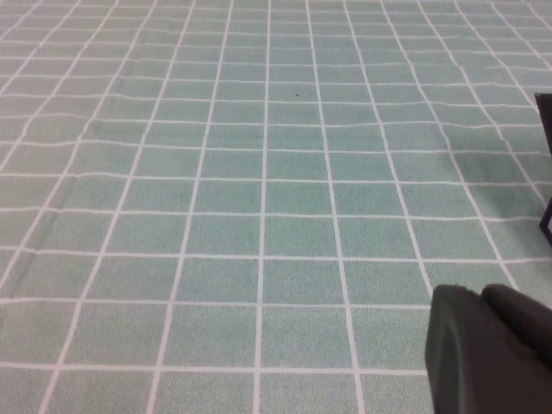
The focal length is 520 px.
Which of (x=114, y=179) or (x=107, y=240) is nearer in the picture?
(x=107, y=240)

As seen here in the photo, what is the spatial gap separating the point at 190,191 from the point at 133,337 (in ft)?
0.408

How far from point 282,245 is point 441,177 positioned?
0.137 metres

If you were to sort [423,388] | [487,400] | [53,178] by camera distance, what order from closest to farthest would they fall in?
[487,400], [423,388], [53,178]

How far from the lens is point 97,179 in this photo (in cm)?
36.6

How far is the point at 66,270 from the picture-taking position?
299 mm

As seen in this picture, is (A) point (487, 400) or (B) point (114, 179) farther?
(B) point (114, 179)

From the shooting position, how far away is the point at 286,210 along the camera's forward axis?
0.346 metres

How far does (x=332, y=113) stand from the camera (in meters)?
0.447

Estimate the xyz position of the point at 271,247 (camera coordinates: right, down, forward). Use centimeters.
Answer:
(-0.1, 1.7, 31.8)

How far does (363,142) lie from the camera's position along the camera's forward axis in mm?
413

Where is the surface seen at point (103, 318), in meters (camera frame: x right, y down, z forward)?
(-0.088, 0.052, 0.273)

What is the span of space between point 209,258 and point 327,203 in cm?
9.2

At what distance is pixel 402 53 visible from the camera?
0.547 metres

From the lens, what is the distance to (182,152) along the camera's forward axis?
1.298 ft

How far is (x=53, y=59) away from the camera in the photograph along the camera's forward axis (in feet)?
1.688

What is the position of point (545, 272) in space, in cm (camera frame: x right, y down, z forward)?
(15.8, 3.1, 30.6)

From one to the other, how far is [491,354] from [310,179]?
29.5cm

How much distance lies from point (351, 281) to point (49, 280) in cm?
16.9

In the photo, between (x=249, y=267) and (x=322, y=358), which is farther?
(x=249, y=267)

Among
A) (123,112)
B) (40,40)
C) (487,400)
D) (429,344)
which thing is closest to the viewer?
(487,400)

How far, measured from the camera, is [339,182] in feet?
1.216

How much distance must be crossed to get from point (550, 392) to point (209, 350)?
205 millimetres
